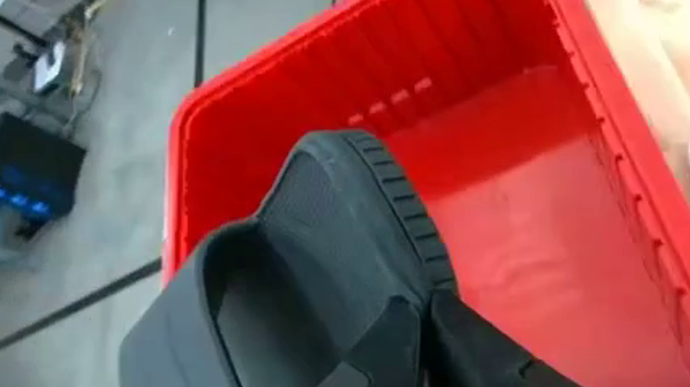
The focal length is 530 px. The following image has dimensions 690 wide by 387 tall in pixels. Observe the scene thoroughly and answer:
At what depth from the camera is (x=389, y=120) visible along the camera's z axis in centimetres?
68.1

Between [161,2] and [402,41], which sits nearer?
[402,41]

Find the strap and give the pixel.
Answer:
(190,331)

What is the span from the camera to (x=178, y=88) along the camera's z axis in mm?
2744

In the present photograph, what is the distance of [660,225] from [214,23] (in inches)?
113.51

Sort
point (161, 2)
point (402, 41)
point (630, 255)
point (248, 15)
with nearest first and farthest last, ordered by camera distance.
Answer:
point (630, 255) < point (402, 41) < point (248, 15) < point (161, 2)

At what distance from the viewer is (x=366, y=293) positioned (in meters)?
0.117

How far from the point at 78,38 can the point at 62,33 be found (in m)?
0.148

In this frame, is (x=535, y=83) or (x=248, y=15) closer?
(x=535, y=83)

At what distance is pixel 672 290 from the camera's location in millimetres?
303

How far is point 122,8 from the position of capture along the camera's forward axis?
3696mm

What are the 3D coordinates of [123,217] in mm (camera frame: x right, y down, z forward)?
(-1033, 119, 2529)

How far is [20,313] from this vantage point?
272.4cm

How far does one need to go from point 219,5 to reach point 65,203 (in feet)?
4.341

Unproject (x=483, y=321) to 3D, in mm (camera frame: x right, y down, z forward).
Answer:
(24, 22, 87)

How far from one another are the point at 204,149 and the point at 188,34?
8.264 feet

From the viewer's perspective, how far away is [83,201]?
9.278ft

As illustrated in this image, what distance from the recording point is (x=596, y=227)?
1.666 ft
